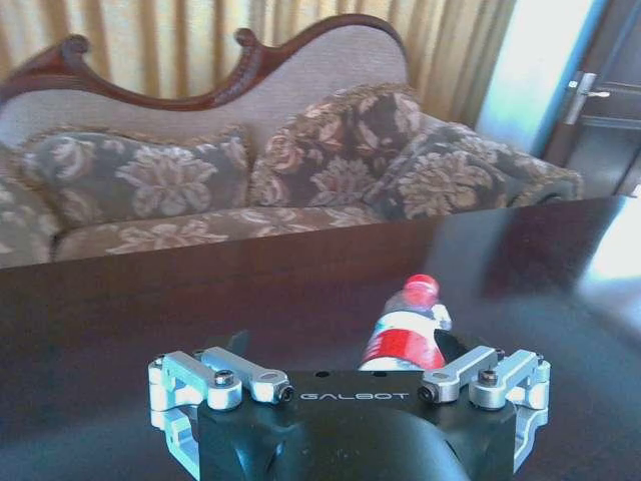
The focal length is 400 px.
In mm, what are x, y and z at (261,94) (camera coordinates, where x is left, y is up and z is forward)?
(235, 593, 1553)

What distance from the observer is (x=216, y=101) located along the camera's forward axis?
1517mm

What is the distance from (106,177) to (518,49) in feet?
6.958

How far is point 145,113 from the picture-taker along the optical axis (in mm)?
1379

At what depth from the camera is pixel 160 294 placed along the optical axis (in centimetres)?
39.4

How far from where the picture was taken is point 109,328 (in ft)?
1.145

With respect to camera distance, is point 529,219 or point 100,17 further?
point 100,17

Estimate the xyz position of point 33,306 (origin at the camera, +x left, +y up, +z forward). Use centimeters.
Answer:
(26.3, -5.6, 35.8)

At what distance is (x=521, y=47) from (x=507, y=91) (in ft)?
0.733

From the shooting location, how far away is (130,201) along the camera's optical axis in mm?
1229

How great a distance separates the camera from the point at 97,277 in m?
0.403

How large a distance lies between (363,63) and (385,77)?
12.1cm

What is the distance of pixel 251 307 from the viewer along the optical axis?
399 millimetres

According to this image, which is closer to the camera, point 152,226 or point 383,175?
point 152,226

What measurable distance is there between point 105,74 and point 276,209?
41.21 inches

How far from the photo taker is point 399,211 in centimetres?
137.3

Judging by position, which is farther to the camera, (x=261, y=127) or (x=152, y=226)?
(x=261, y=127)

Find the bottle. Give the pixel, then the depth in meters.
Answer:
[406, 327], 0.307 meters
